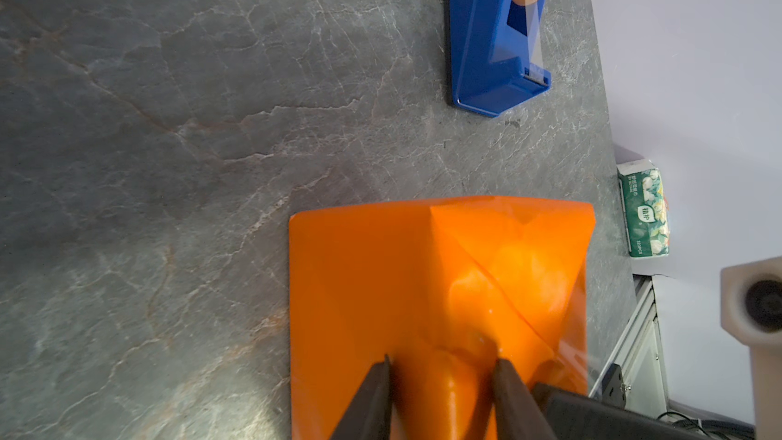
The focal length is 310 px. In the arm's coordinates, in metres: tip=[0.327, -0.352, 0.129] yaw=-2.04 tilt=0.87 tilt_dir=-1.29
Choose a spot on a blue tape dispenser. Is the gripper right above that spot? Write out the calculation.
Blue tape dispenser: at (493, 26)
Where the gripper would land: (431, 384)
Error right in the image ~ 0.115 m
Error up in the image ~ 0.184 m
Image right, in the arm's axes = (cos(yaw), sin(yaw)) = (cos(-2.04), sin(-2.04)) = (-0.452, -0.892)
Image up, in the arm's axes = (-sin(yaw), cos(yaw)) = (0.892, -0.452)
Move = error right * image right + error up * image up = 0.115 * (-0.452, -0.892) + 0.184 * (0.892, -0.452) = (0.112, -0.186) m
Target = tip + move = (0.327, -0.352) + (0.112, -0.186) = (0.439, -0.538) m
Distance to move = sqrt(0.112**2 + (-0.186)**2) = 0.217 m
Lined up (within 0.02 m)? 0.217 >= 0.02, so no
